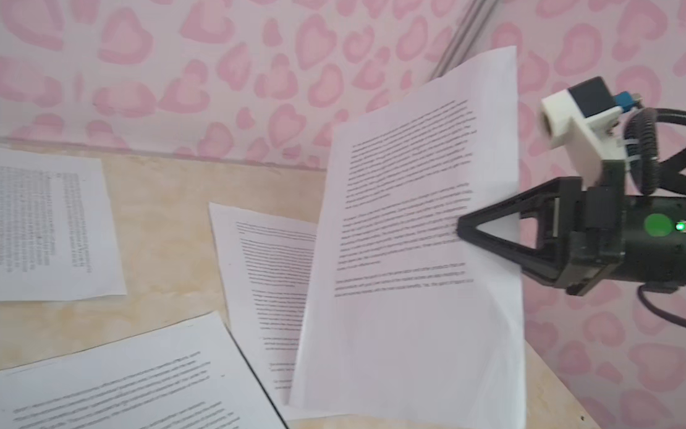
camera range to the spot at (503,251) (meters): 0.310
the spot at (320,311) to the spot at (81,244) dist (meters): 0.247
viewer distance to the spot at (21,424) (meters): 0.271
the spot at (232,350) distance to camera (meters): 0.398
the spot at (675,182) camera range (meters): 0.293
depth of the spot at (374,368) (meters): 0.341
